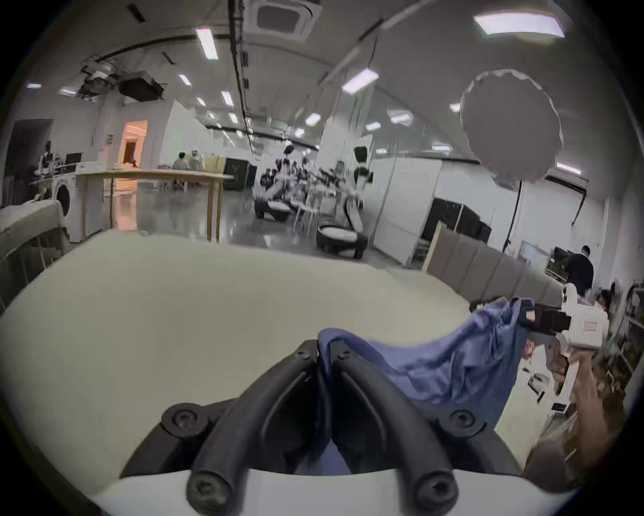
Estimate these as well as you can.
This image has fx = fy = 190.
Which one is more distant from the lens: the point at (466, 278) or the point at (192, 342)?

The point at (466, 278).

Under 740 cm from the camera, the point at (472, 234)?

Yep.

Estimate, in the real 3D scene, the distance from the point at (466, 278) to the point at (192, 342).

127.6 cm.

Judging by depth only, is the point at (433, 335) nearer to the viewer than the point at (164, 315)?

Nope.

How far is the point at (462, 220) from me, looking through this camera?

342.7 cm.

